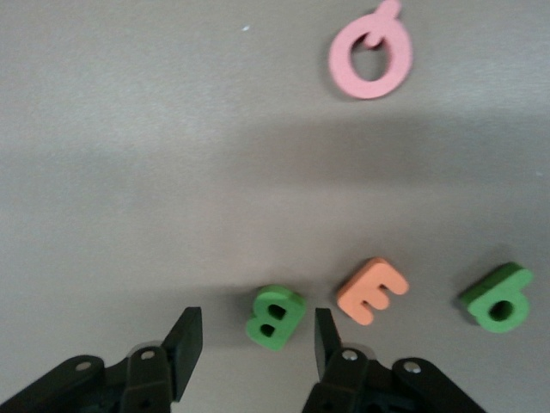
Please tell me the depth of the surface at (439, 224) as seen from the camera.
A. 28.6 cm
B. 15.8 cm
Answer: B
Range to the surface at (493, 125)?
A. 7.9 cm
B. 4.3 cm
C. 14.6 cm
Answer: C
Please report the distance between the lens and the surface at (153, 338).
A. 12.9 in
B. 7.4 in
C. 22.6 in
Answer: B
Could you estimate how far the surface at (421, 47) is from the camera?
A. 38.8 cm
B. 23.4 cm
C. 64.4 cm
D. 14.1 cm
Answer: D
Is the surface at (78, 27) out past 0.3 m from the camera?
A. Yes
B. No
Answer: B
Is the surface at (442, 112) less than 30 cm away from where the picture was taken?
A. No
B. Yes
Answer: B
